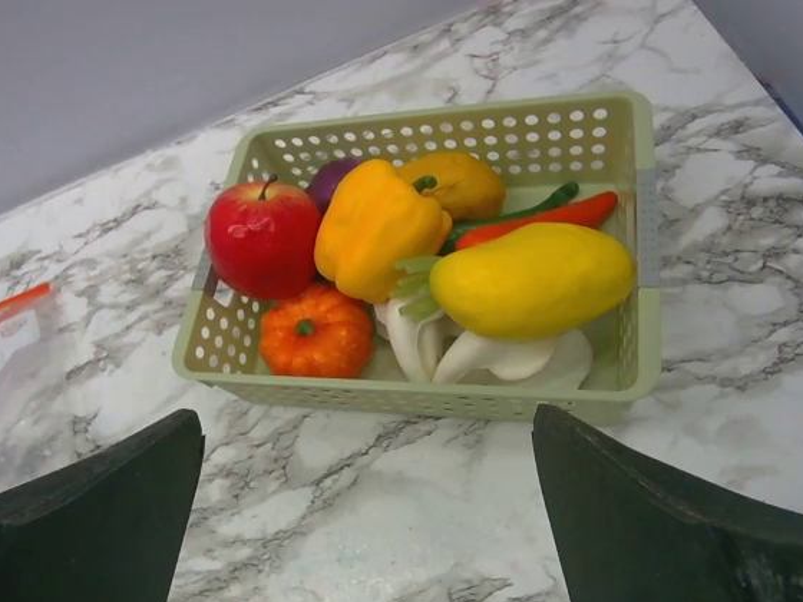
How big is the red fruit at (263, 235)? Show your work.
Actual size ≈ 7.6 cm
Opposite edges: (263, 182), (263, 298)
Size in the image = 298 − 182 = 116 px
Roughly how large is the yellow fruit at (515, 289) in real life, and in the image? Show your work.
Actual size ≈ 10.3 cm
Opposite edges: (449, 315), (624, 248)
Size in the image = √((624 − 449)² + (315 − 248)²) = 187 px
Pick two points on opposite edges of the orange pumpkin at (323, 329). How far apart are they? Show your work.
Actual size ≈ 7.7 cm
Opposite edges: (262, 327), (372, 332)
Size in the image = √((372 − 262)² + (332 − 327)²) = 110 px
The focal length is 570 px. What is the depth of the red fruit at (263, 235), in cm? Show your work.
Depth = focal length × actual size / size in the image = 570 × 7.6 / 116 = 37.3 cm
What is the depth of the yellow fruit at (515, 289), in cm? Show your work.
Depth = focal length × actual size / size in the image = 570 × 10.3 / 187 = 31.4 cm
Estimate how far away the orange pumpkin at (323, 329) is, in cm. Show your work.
Depth = focal length × actual size / size in the image = 570 × 7.7 / 110 = 39.9 cm
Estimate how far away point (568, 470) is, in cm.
11.8
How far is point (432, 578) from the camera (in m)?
0.352
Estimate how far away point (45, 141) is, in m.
0.582
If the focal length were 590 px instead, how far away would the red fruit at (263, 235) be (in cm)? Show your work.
Depth = focal length × actual size / size in the image = 590 × 7.6 / 116 = 38.7 cm
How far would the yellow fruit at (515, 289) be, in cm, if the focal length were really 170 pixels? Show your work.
Depth = focal length × actual size / size in the image = 170 × 10.3 / 187 = 9.4 cm
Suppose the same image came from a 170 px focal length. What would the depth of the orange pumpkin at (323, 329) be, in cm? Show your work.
Depth = focal length × actual size / size in the image = 170 × 7.7 / 110 = 11.9 cm
